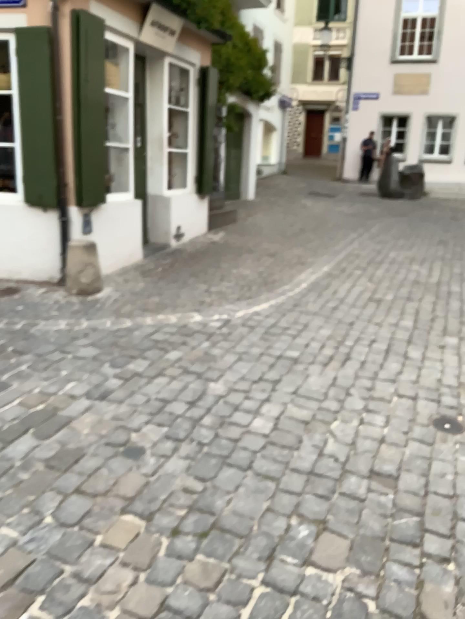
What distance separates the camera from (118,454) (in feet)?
8.20

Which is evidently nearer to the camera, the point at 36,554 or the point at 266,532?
the point at 36,554

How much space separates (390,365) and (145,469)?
1963 mm

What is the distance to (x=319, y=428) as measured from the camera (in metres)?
2.79

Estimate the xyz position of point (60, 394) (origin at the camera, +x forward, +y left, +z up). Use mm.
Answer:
(3021, 1001, -501)

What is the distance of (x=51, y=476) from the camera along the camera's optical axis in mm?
2324

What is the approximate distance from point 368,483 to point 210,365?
4.62 ft

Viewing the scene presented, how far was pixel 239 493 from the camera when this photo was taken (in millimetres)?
2273

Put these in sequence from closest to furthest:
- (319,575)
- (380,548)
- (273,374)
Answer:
(319,575), (380,548), (273,374)

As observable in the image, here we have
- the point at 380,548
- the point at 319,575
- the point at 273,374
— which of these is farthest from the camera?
the point at 273,374

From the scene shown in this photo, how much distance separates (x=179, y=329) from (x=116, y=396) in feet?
3.69

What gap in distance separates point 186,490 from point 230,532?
0.99ft

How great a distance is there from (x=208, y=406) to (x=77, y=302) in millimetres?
2091

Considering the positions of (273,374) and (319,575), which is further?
(273,374)

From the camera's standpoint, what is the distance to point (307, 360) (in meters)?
3.64

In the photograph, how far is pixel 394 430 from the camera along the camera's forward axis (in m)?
2.80

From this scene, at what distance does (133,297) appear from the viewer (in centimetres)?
474

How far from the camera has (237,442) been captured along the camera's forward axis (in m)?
2.62

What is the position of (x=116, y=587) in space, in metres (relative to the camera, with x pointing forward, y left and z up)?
(1.77, 0.40, -0.95)

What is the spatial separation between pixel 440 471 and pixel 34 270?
13.1 ft

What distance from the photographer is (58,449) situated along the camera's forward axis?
2.51 metres

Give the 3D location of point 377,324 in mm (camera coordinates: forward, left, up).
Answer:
(4461, -1234, -140)
